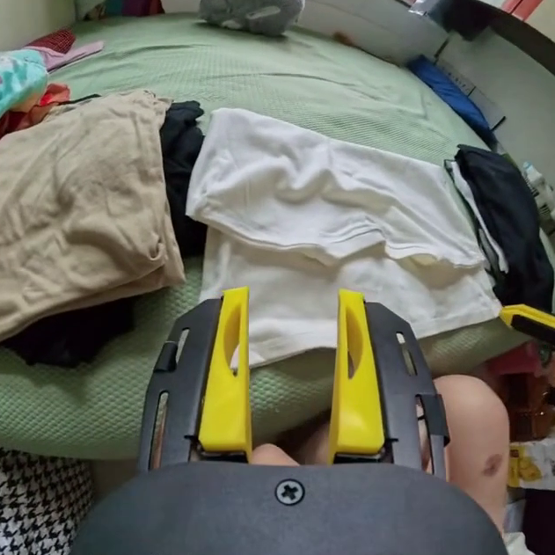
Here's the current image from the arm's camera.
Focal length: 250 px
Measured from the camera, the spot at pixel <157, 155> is 0.256 m away.
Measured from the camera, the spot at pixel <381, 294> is 0.351 m away.
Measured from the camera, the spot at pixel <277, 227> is 0.350 m away.
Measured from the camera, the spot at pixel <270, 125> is 0.389 m away.
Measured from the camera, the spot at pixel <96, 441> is 0.219 m away.
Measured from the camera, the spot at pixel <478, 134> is 1.092 m away.
